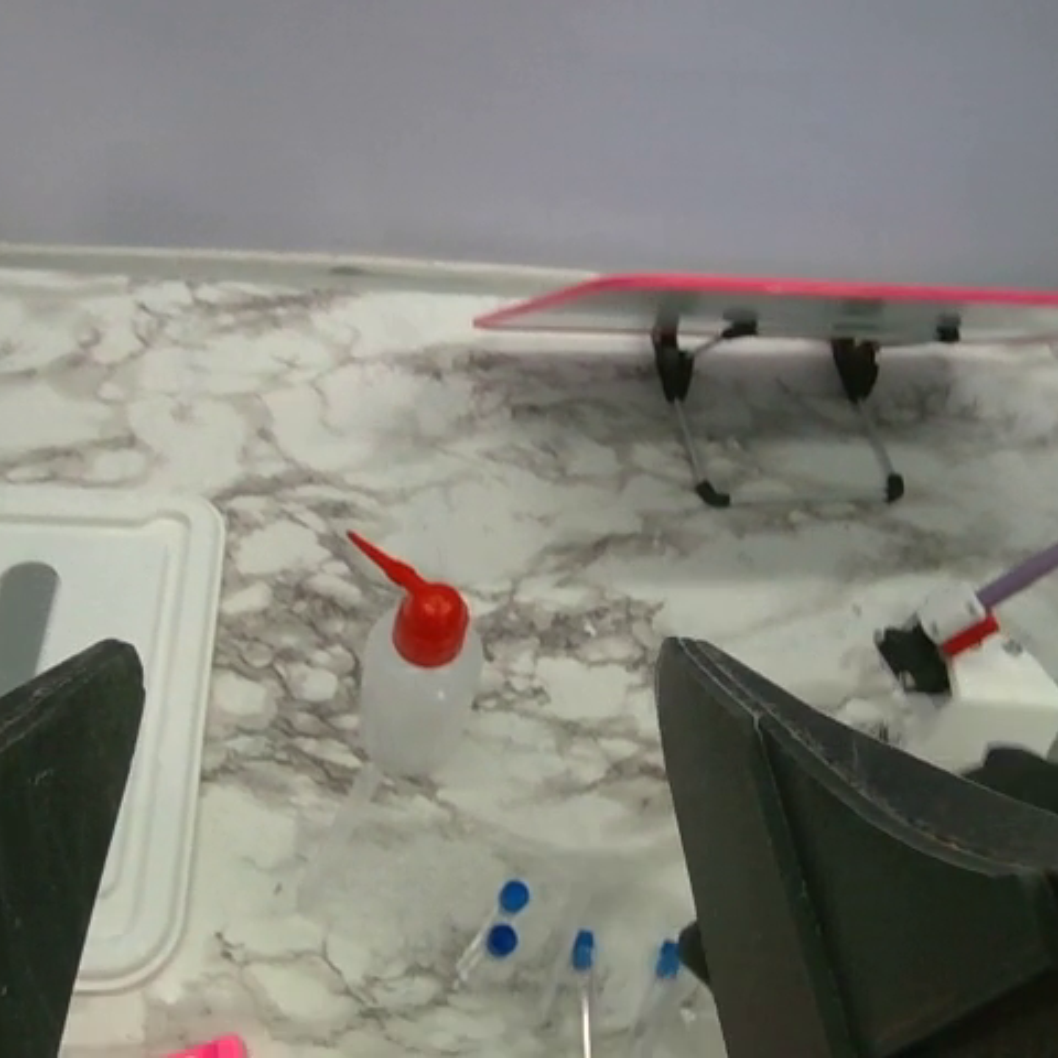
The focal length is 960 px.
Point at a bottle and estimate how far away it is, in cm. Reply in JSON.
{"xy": [424, 655], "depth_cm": 43.6}
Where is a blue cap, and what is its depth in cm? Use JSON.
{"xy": [587, 937], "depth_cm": 48.5}
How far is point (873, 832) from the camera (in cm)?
7.8
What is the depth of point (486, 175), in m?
0.717
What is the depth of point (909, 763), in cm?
9.6
